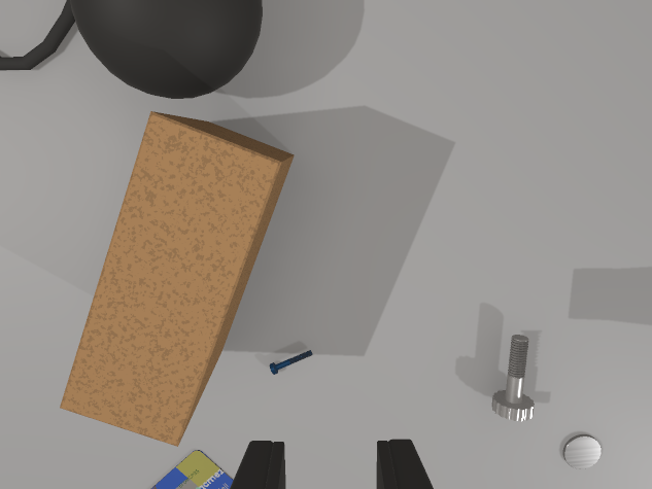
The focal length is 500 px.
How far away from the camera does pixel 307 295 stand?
242 mm

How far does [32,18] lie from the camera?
21.5 centimetres

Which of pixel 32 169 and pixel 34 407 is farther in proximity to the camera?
pixel 34 407

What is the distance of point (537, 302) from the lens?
0.244 m

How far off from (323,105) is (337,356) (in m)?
0.121

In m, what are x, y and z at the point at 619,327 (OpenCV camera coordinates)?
(0.145, 0.041, 0.247)

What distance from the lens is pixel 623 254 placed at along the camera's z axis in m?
0.240

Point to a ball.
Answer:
(171, 40)

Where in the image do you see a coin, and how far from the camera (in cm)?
(582, 451), 25.9 cm

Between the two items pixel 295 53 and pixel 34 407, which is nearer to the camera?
pixel 295 53

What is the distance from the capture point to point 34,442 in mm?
256

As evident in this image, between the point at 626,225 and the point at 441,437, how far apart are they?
13.8cm

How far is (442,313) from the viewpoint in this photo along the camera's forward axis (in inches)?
9.63

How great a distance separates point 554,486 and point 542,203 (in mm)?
152

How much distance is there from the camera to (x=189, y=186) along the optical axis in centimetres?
15.1

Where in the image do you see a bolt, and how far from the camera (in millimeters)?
[288,361], 244 millimeters

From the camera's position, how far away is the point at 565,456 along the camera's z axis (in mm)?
259

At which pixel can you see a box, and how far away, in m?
(174, 274), 0.156 m

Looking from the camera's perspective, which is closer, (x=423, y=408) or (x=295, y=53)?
(x=295, y=53)

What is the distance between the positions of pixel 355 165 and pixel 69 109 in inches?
5.12

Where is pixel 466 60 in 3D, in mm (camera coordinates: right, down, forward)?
(62, -81, 221)
